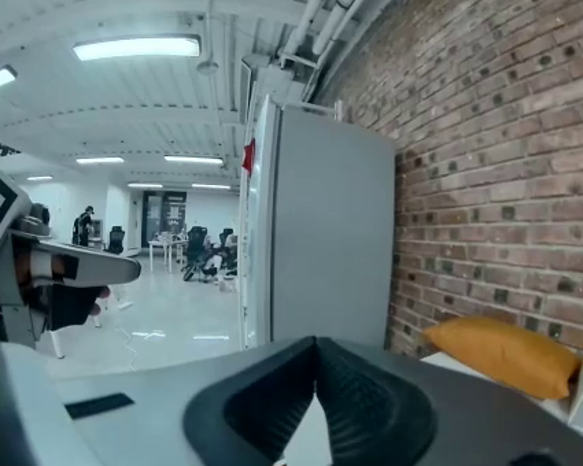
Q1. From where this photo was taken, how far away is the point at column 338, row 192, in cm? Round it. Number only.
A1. 70

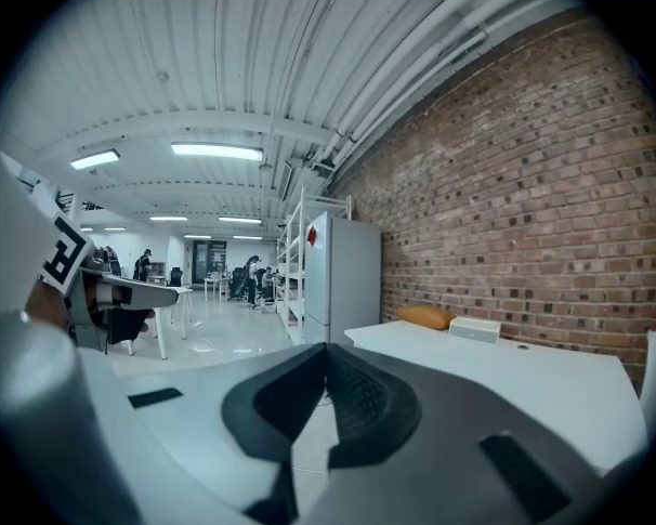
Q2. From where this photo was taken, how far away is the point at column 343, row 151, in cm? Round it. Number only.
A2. 172

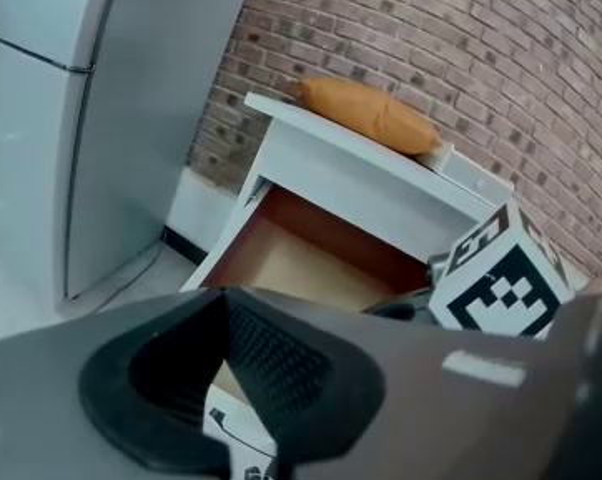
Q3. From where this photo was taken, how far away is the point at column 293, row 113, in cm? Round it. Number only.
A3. 21

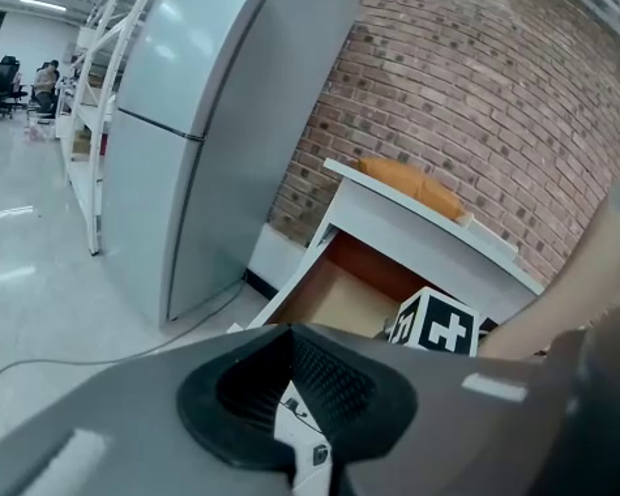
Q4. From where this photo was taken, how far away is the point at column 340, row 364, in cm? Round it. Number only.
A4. 7

